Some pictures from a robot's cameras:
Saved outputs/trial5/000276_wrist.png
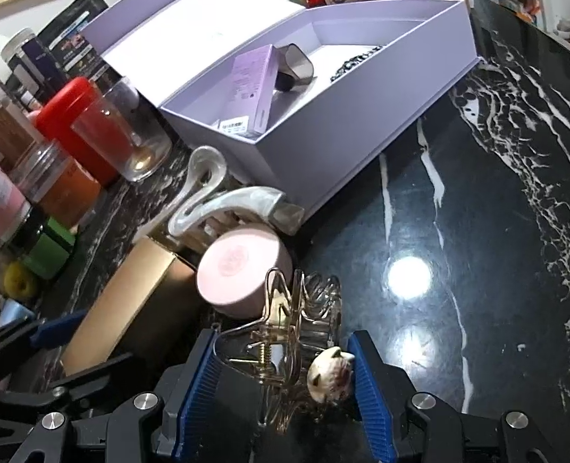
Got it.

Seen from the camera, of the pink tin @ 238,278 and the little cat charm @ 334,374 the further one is the pink tin.
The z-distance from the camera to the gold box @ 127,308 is 154 mm.
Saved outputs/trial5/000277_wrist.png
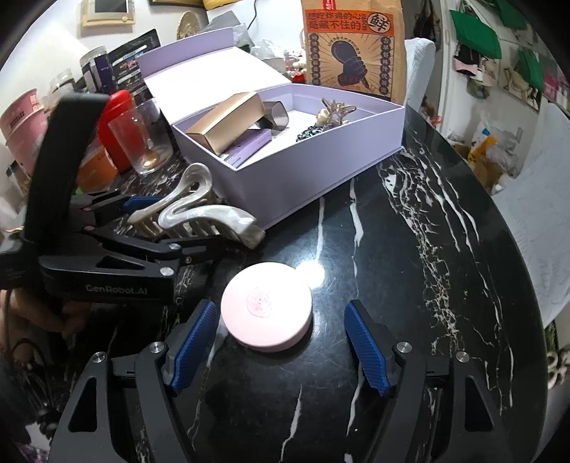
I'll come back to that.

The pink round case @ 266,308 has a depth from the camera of 109 mm.
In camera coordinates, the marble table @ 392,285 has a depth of 128 mm.
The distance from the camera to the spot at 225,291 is 118 mm.
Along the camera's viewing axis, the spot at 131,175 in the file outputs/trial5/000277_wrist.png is 310 mm out.
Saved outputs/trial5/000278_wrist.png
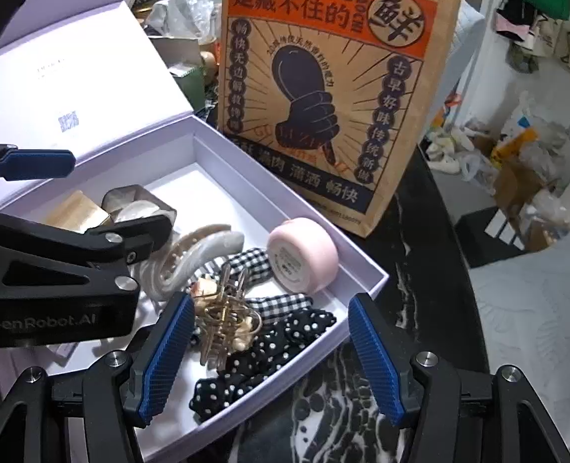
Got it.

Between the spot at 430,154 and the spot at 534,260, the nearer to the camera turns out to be the spot at 534,260.
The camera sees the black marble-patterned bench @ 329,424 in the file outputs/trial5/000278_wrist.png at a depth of 161 mm.
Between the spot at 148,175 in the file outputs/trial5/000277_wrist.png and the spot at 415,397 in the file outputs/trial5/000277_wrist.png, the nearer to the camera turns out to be the spot at 415,397 in the file outputs/trial5/000277_wrist.png.
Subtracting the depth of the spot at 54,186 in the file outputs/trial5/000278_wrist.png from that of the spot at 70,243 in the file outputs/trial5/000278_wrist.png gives -117 mm.
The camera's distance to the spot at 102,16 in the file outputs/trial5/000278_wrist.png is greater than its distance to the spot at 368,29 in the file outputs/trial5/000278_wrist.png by 104 mm.
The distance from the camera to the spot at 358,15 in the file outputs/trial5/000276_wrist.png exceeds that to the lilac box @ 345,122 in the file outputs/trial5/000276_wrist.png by 116 mm.
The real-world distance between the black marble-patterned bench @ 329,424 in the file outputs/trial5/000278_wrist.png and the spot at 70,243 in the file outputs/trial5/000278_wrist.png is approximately 170 mm.
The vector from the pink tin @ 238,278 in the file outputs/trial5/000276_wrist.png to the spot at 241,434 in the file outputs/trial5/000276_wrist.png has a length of 74 mm.
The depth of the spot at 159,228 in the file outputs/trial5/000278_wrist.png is 137 mm.
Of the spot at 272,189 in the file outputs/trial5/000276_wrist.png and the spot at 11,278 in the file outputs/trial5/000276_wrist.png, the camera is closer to the spot at 272,189 in the file outputs/trial5/000276_wrist.png.
